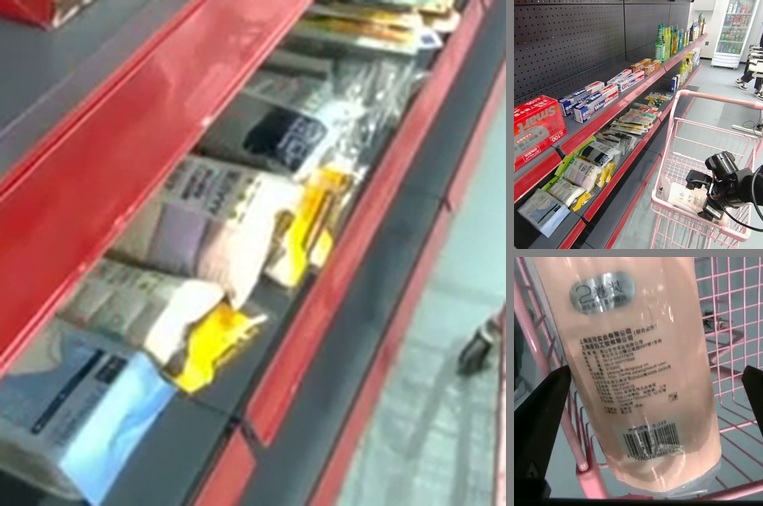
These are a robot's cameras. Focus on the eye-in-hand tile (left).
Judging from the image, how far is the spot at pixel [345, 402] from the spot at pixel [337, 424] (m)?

Just about 0.039 m.

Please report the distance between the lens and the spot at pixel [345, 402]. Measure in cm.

About 116.8 cm.

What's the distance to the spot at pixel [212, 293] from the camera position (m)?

Estimated at 0.730 m.

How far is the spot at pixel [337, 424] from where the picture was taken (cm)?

I'd say 114.1 cm.

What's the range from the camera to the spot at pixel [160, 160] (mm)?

Looks like 271 mm.

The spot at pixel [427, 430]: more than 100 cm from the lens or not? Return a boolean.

True

